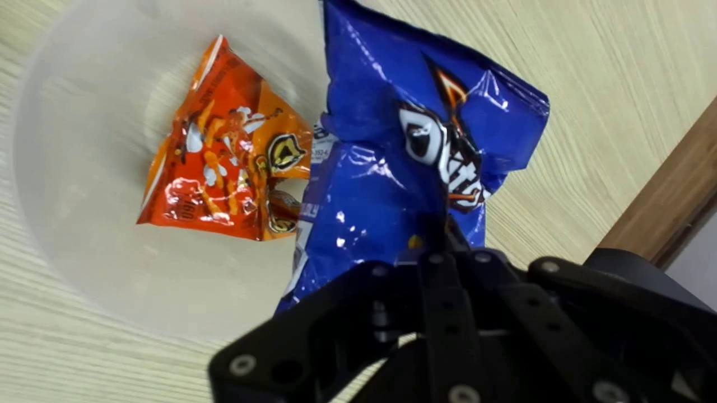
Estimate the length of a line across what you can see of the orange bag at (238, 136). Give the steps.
Actual span ~ 10.1 cm
Opposite edges: (212, 232), (256, 72)
Apparent span = sqrt((256 - 212)**2 + (232 - 72)**2) = 166 px
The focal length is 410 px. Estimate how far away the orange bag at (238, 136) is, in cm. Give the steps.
Distance from the camera = focal length * actual span / apparent span = 410 * 10.1 / 166 = 24.9 cm
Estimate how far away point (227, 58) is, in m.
0.24
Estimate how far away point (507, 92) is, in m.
0.15
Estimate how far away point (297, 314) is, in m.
0.10
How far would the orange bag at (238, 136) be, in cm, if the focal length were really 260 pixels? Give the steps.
Distance from the camera = focal length * actual span / apparent span = 260 * 10.1 / 166 = 15.8 cm
